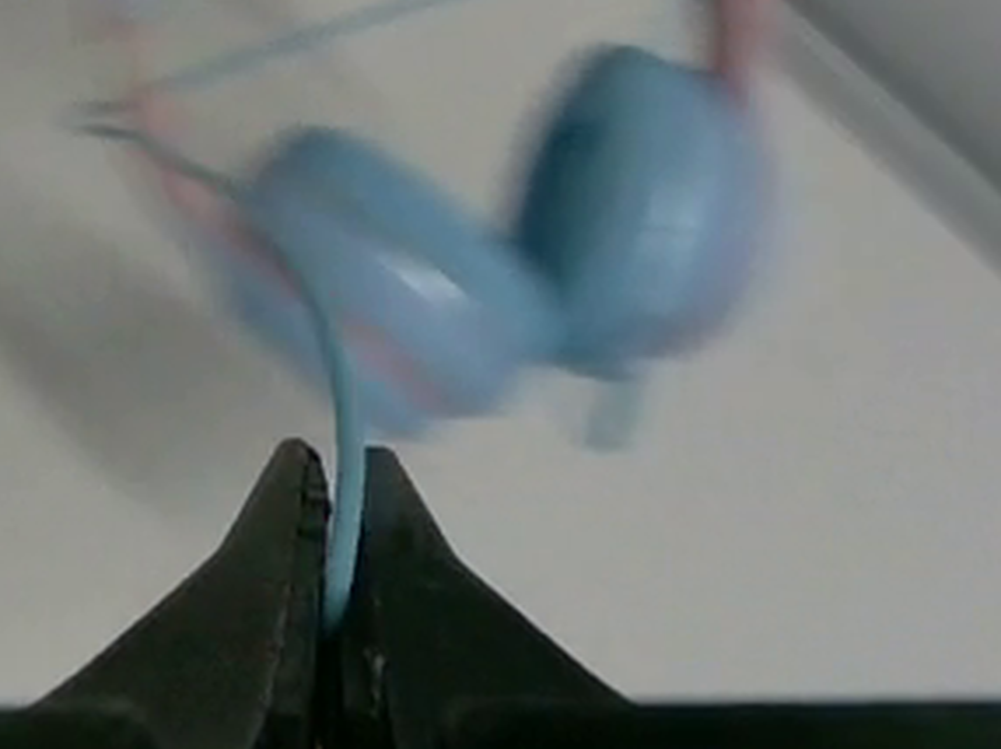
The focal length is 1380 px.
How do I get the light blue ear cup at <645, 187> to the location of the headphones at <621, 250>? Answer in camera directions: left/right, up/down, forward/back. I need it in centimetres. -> 0.6 cm to the left, 1.6 cm down, 0.1 cm forward.
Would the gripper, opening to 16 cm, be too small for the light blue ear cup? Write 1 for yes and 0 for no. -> 0
